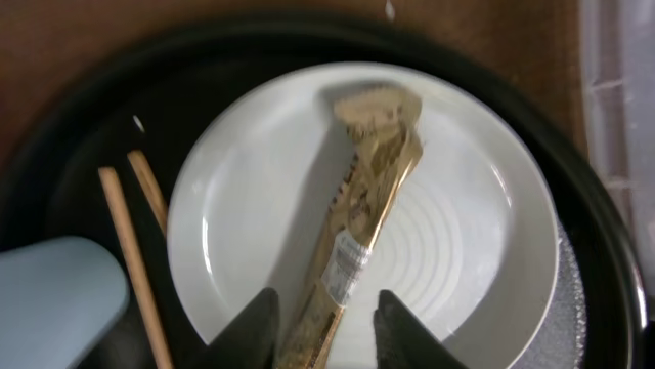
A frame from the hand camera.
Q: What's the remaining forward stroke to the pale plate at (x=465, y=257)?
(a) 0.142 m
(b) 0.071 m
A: (b)
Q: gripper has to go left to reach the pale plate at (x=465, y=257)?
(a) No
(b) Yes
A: (a)
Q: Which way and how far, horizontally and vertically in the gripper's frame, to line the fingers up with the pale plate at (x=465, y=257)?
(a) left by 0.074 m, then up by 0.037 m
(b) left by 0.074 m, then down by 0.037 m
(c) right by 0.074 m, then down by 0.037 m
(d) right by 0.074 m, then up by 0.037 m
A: (c)
